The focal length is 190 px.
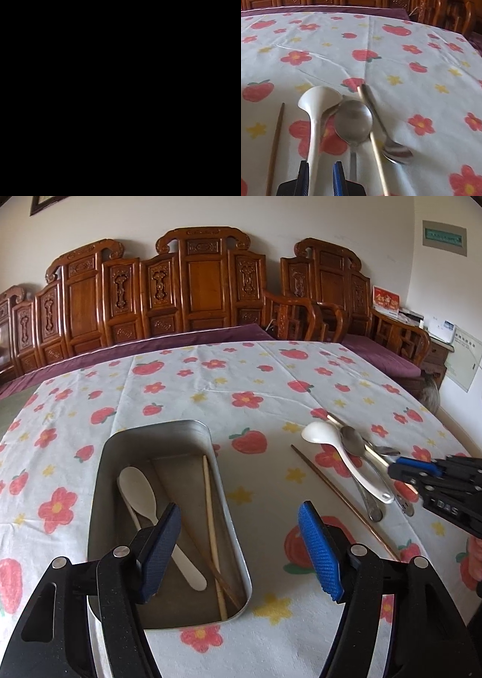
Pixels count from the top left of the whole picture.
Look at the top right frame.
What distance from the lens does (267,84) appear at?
10.34 inches

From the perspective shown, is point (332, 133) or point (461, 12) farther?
point (461, 12)

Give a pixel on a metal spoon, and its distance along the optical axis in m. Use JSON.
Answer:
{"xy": [353, 122], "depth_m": 0.208}

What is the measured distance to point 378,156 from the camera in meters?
0.186

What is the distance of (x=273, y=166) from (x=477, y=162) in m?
0.234

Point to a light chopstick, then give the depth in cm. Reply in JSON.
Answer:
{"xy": [379, 163], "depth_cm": 17.9}

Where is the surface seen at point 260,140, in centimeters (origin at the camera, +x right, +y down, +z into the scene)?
(-11.0, 4.6, 18.5)

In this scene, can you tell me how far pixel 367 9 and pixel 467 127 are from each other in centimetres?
97.0

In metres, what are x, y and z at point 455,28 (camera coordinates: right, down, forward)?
(0.430, -0.311, 0.746)

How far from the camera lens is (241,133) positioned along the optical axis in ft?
0.620

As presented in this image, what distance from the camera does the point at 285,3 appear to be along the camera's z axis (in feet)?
3.711

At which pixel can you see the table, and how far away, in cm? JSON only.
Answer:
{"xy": [415, 50], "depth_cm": 39.9}

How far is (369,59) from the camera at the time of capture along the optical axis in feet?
1.123

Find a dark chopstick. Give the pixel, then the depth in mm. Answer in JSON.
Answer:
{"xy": [275, 146], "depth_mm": 182}

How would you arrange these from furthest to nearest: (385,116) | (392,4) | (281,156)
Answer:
(392,4) → (385,116) → (281,156)

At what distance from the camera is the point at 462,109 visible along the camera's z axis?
10.46 inches

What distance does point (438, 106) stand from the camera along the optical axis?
26.3cm

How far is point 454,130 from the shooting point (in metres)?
0.230

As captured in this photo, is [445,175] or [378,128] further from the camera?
[378,128]

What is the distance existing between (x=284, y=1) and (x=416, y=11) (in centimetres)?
85.3

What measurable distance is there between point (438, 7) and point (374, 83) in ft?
1.674

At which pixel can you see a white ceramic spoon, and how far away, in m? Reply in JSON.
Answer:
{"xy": [315, 112], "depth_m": 0.197}
